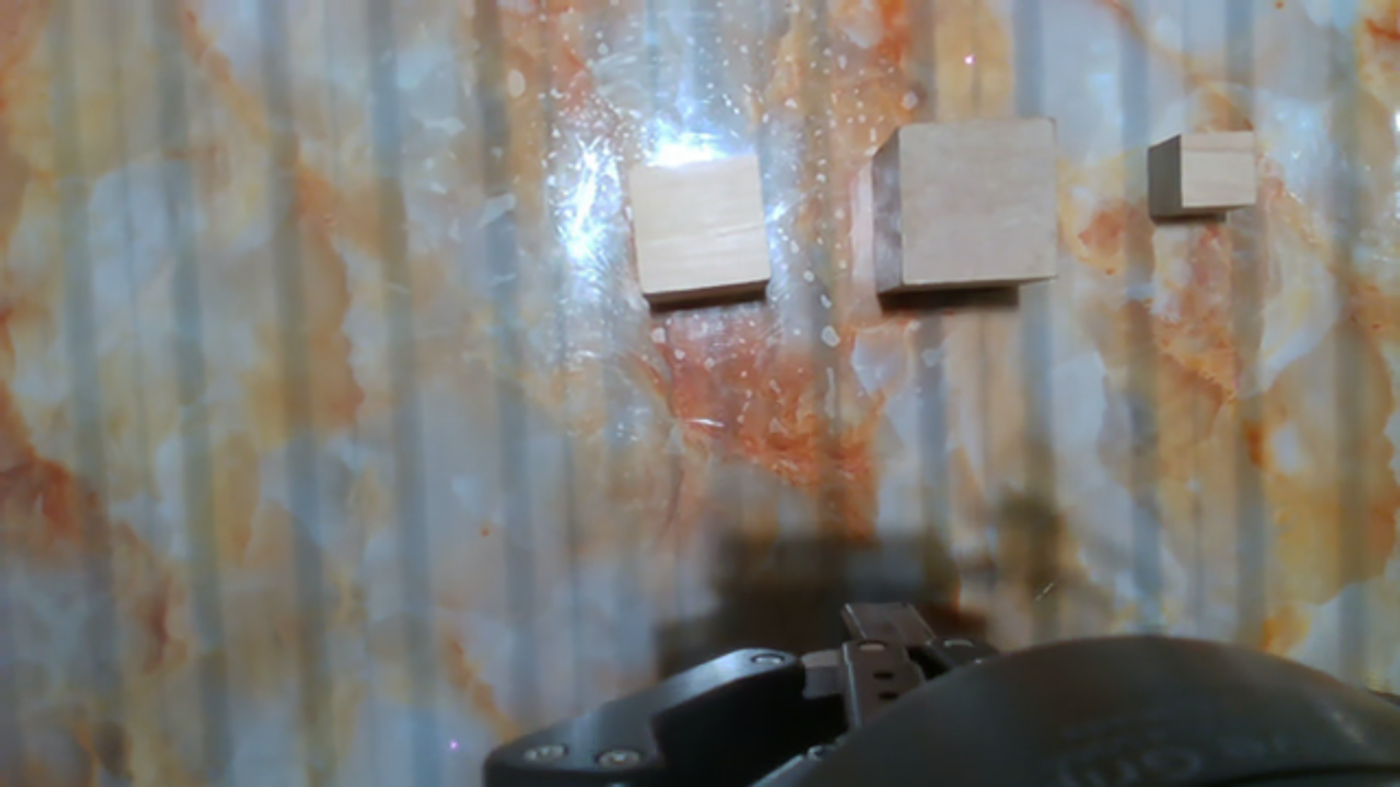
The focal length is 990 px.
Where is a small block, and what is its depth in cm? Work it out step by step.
Position in the image: (1202, 173)
Endpoints: (1199, 133), (1204, 214)
Span in pixels = sqrt((1204 - 1199)**2 + (214 - 133)**2) = 81 px
True span ~ 3.2 cm
Depth = focal length * true span / span in pixels = 990 * 3.2 / 81 = 39.1 cm
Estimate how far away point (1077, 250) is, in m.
0.425
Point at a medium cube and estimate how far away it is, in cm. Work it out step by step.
Position in the image: (701, 226)
Endpoints: (692, 163), (706, 295)
Span in pixels = sqrt((706 - 692)**2 + (295 - 163)**2) = 133 px
True span ~ 5.0 cm
Depth = focal length * true span / span in pixels = 990 * 5.0 / 133 = 37.2 cm
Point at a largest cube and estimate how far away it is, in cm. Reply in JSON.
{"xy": [961, 206], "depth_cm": 36.2}
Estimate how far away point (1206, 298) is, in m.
0.426
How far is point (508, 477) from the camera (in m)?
0.427
